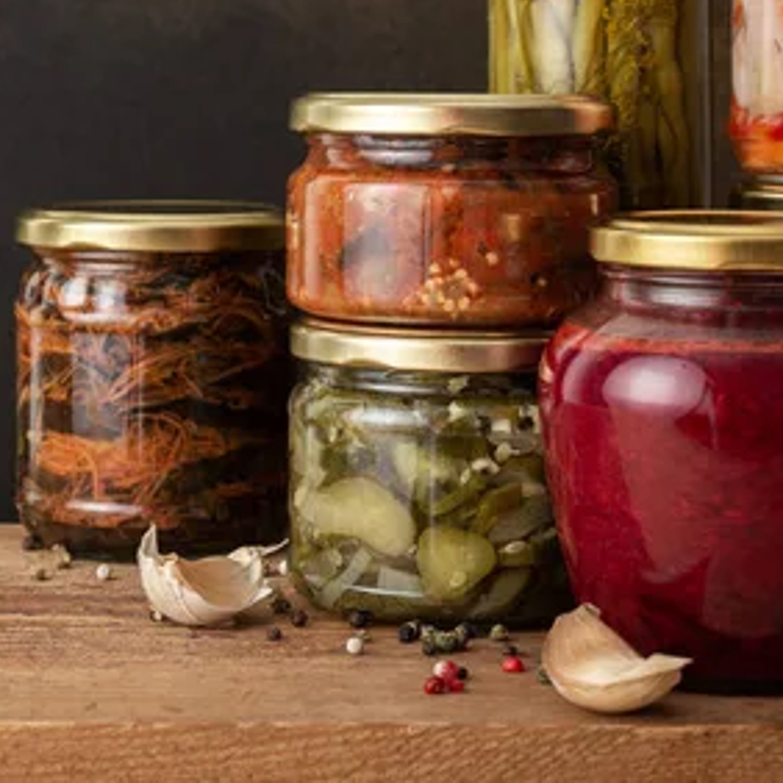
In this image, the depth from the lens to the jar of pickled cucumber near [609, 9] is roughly 0.916 meters.
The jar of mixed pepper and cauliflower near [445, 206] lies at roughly 0.868 meters from the camera.
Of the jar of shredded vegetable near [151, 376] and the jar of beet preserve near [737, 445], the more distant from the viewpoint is the jar of shredded vegetable.
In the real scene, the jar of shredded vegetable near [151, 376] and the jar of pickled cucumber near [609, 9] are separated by 0.162 meters, point to point.
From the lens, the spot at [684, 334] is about 0.821 meters away.
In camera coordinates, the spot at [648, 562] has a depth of 0.826 meters.
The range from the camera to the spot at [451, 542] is 0.878 meters.
